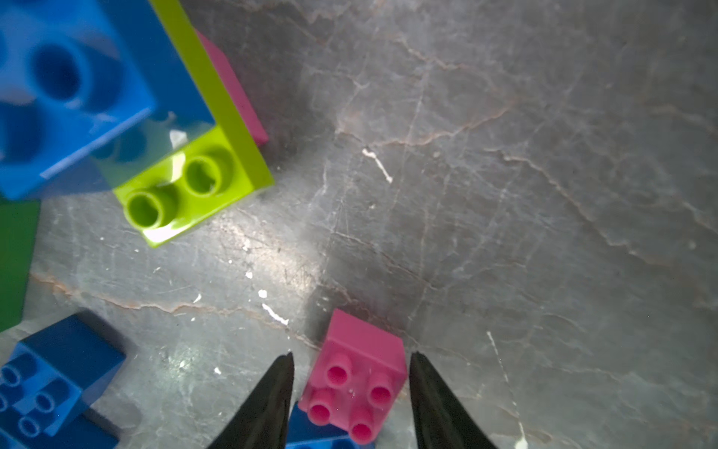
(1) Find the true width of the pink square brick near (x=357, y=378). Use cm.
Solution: 2.9 cm
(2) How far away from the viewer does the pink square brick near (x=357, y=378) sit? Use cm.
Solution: 8.7 cm
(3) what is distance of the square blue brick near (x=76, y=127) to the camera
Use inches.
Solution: 1.6 in
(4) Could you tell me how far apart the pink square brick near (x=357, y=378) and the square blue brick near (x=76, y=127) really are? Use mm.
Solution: 92 mm
